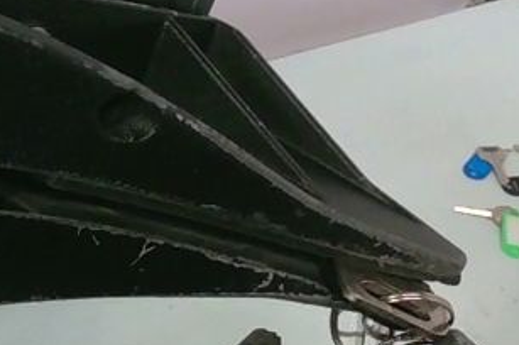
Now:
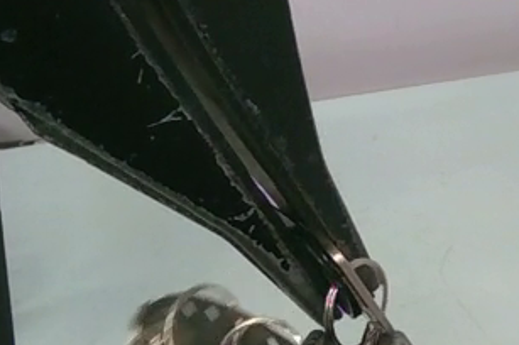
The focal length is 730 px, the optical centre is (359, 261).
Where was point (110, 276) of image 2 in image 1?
hidden
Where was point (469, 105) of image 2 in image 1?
[364, 64]
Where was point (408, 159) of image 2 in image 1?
hidden
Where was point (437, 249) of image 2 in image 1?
hidden
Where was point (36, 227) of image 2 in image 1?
out of view
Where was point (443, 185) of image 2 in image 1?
[354, 147]
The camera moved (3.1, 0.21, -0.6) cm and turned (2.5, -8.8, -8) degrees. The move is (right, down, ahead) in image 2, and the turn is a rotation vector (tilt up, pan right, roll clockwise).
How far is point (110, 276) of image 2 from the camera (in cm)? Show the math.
Match in image 1: hidden, so can't triangulate
Depth by eye ~ 53.0 cm
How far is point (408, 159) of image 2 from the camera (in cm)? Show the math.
Match in image 1: hidden, so can't triangulate
Depth by eye ~ 66.1 cm
